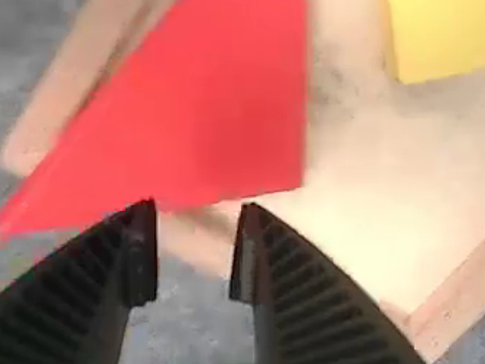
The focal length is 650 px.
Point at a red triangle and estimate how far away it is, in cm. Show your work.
Position in the image: (197, 124)
Edges: (140, 43), (301, 181)
Apparent span = sqrt((301 - 140)^2 + (181 - 43)^2) = 212 px
Physical span ≈ 5.2 cm
Depth = focal length * physical span / apparent span = 650 * 5.2 / 212 = 15.9 cm
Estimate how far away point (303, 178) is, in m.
0.16
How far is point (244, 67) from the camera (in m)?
0.15
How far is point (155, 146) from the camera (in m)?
0.15
